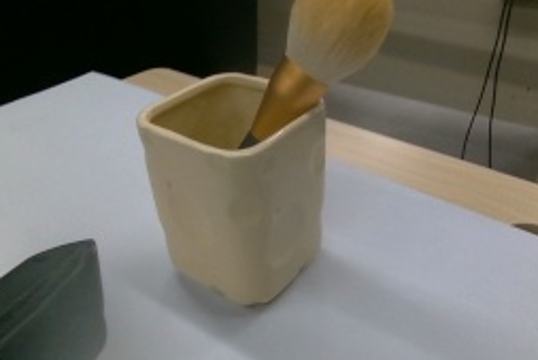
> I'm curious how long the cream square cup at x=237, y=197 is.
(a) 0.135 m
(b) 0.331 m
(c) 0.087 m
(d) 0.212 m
a
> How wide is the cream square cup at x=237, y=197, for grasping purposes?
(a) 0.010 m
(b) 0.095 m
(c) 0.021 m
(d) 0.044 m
b
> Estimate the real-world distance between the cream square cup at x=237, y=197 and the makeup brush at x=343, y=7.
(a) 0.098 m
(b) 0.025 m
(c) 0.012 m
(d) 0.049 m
a
